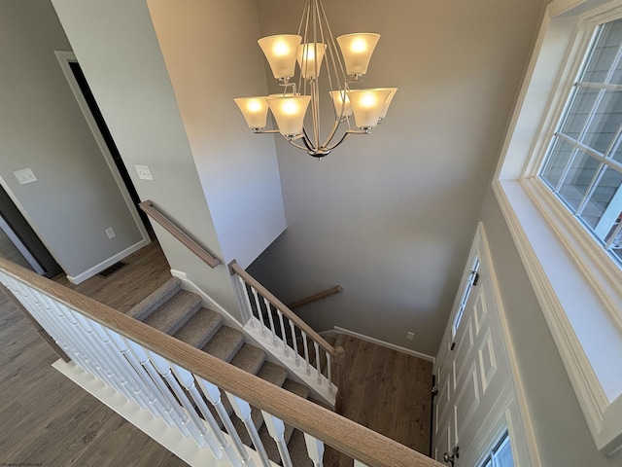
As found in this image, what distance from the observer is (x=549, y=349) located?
805 millimetres

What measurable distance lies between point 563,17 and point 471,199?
120 cm

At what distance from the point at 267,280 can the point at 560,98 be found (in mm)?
3511

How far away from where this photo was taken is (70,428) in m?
1.47

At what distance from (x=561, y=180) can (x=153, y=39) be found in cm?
241

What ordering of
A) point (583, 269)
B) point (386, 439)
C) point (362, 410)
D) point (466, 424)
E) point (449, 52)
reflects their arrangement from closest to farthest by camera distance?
point (386, 439) → point (583, 269) → point (466, 424) → point (449, 52) → point (362, 410)

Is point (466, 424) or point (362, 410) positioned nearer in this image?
point (466, 424)

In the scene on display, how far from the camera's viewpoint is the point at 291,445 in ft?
7.49

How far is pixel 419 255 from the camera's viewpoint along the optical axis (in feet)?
8.60

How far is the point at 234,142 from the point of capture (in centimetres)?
213

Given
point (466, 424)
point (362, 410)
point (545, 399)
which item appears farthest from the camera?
point (362, 410)

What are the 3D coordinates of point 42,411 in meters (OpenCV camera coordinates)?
(-1.66, 1.09, 1.58)

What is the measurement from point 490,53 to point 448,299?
2170 mm

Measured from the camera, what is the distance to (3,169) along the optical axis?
2.22m

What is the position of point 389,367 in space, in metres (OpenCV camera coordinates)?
(0.98, 1.67, 3.21)

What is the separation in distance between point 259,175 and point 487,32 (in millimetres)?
1984

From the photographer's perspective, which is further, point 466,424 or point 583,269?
point 466,424

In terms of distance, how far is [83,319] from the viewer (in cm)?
108

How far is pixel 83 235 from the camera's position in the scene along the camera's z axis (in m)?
2.82

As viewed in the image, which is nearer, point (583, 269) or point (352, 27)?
point (583, 269)

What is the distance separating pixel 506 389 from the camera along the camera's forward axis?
1050mm

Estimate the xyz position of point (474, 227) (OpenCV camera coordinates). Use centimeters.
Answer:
(144, -6, 226)

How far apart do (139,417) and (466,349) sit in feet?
6.64
